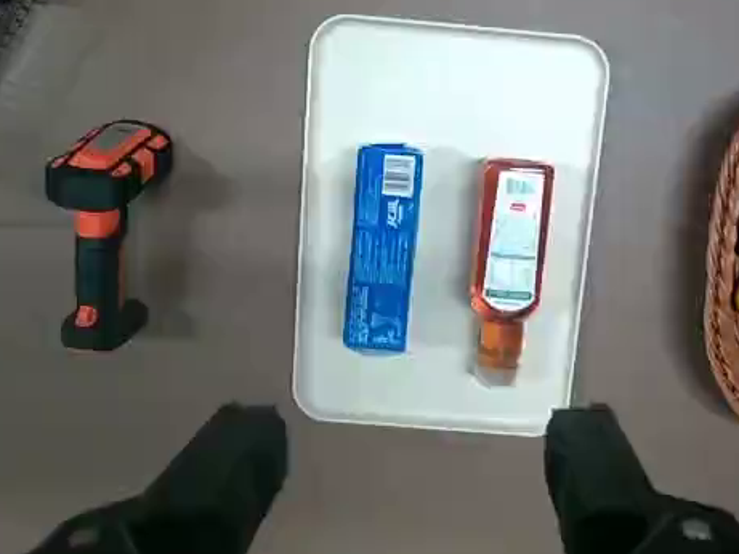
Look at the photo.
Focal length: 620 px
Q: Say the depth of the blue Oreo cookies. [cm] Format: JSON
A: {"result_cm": 52.1}
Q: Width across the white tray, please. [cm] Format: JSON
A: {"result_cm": 27.0}
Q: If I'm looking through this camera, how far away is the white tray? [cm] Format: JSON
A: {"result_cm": 55.4}
